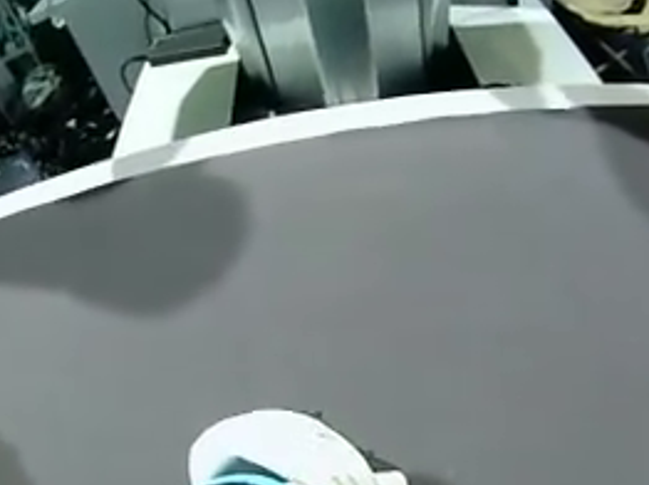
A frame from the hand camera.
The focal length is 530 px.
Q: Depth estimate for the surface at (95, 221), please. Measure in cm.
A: Approximately 41.8 centimetres.
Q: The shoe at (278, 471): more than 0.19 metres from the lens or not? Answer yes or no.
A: No.
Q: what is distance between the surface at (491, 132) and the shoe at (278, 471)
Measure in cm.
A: Approximately 33.1 centimetres.
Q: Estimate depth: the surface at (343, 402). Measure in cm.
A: Approximately 28.1 centimetres.
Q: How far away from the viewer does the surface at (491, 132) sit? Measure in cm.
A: Approximately 39.6 centimetres.
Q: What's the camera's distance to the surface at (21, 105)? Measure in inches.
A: Approximately 77.1 inches.
